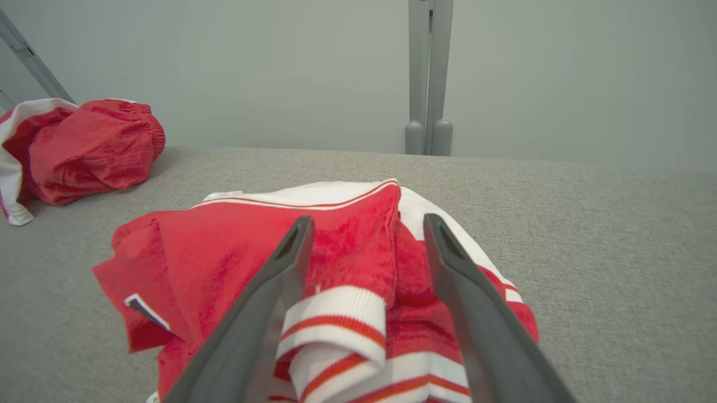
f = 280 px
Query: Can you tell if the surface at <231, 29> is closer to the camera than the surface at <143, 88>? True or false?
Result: True
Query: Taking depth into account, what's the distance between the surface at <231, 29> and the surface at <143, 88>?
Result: 320 mm
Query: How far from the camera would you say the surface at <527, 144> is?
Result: 584 mm
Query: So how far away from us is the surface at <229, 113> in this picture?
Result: 671 mm
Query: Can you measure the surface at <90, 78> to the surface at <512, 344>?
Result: 1008 mm
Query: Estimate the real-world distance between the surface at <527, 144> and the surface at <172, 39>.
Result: 787 mm
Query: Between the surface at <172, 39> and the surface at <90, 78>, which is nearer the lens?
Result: The surface at <172, 39>
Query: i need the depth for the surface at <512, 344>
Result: 60 mm
